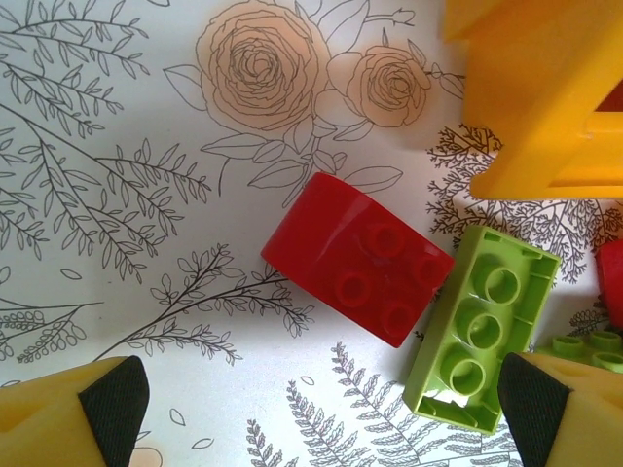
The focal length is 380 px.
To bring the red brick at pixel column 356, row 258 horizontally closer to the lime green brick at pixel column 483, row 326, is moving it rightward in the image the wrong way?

No.

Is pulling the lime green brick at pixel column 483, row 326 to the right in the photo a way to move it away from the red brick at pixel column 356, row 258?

Yes.

